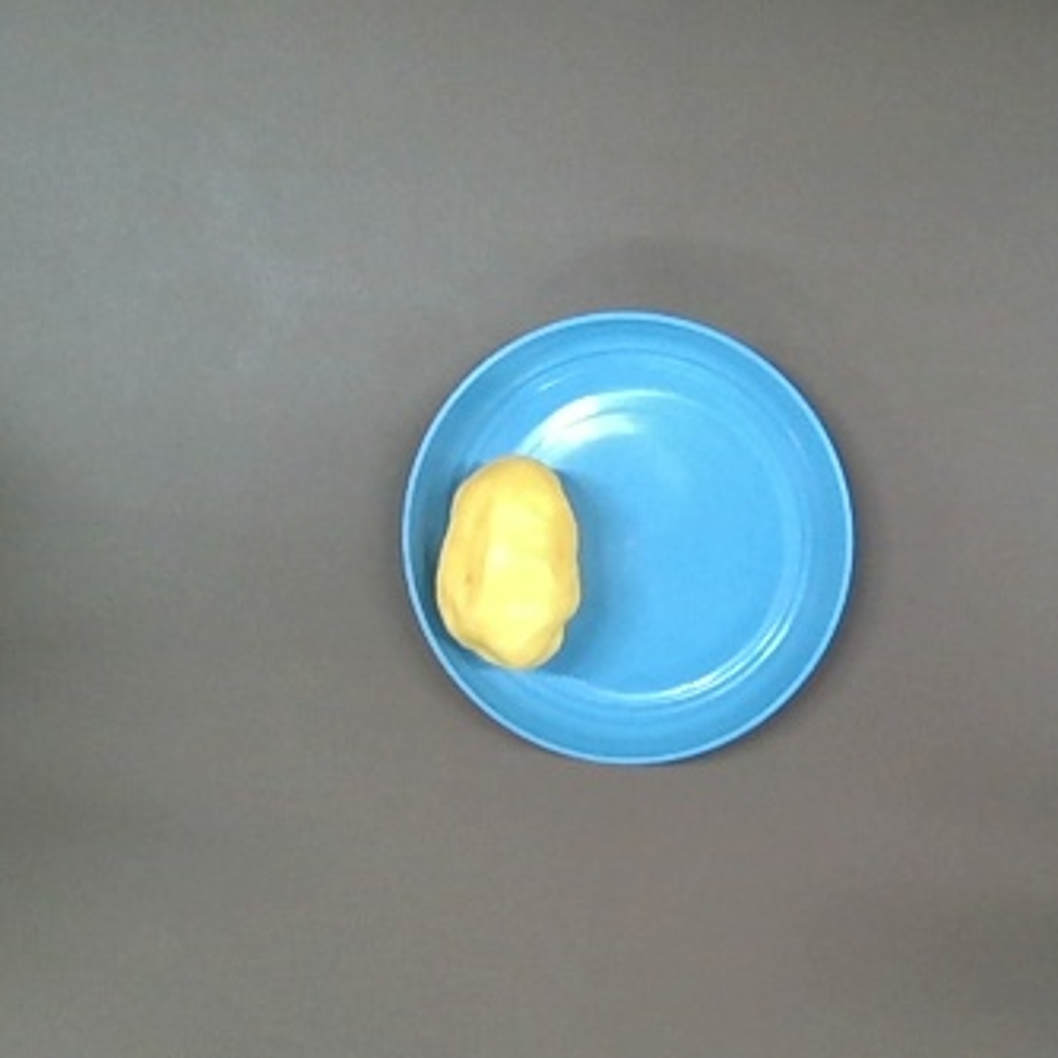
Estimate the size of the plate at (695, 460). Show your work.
Actual span ≈ 19.8 cm
Edge pixels: (403, 536), (853, 536)
Span in the image = 853 − 403 = 450 px
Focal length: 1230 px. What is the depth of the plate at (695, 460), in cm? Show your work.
Depth = focal length × actual span ÷ span in the image = 1230 × 19.8 ÷ 450 = 54.1 cm
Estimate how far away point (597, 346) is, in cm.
53.5
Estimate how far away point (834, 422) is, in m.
0.549
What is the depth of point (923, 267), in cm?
53.7
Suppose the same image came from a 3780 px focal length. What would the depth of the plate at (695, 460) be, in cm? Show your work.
Depth = focal length × actual span ÷ span in the image = 3780 × 19.8 ÷ 450 = 166.3 cm
